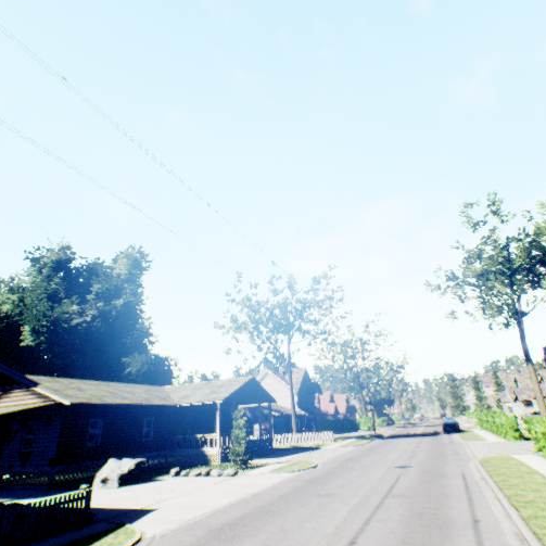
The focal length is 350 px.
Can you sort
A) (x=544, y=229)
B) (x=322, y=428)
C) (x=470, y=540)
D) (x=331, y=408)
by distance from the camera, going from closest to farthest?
(x=470, y=540)
(x=544, y=229)
(x=322, y=428)
(x=331, y=408)

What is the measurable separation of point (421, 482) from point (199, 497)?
30.1 ft

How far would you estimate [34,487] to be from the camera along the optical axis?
68.0 ft

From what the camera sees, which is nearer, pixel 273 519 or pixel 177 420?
pixel 273 519

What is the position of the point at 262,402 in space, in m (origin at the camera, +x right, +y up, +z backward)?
(-1.11, -13.17, -35.83)

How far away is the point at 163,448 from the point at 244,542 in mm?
22870

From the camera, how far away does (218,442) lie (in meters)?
27.6

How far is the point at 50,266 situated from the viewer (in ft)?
150

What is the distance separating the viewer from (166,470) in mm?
24063

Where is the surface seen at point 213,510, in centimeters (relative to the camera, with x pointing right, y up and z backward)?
(-206, -819, -1226)

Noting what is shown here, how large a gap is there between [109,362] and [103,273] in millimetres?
14159

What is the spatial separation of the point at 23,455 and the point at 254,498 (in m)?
16.9

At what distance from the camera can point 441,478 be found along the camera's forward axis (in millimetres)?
15335

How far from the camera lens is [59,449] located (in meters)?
21.1

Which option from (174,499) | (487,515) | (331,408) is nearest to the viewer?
(487,515)

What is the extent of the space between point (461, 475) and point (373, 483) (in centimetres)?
400

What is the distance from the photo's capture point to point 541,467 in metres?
15.6

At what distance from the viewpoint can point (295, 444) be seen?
39656mm

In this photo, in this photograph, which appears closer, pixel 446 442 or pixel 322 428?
pixel 446 442

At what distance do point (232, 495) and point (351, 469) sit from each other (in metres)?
7.93

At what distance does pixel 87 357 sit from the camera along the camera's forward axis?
43149 millimetres

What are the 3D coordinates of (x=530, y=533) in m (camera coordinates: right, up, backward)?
(5.65, -5.73, -7.81)

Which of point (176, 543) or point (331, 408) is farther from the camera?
point (331, 408)
